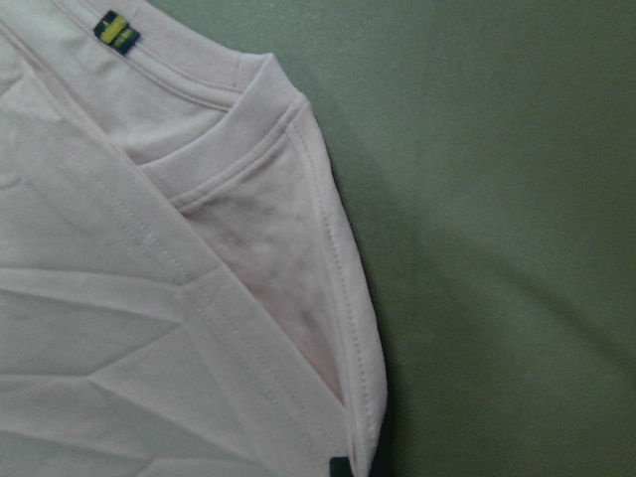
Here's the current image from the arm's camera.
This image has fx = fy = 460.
The estimated depth of the surface at (x=334, y=371) from the camera is 6.6 inches.
The estimated depth of the surface at (x=403, y=340) from the camera is 6.6 inches.
The estimated depth of the surface at (x=211, y=289) from the camera is 6.8 inches.
The estimated depth of the surface at (x=69, y=130) from the camera is 7.1 inches.
The estimated depth of the surface at (x=357, y=221) from the camera is 6.7 inches.
The estimated depth of the surface at (x=160, y=104) from the camera is 7.1 inches.
The camera is separated from the surface at (x=608, y=177) by 6.4 inches.
The estimated distance from the surface at (x=160, y=104) to the surface at (x=211, y=289) is 2.9 inches.
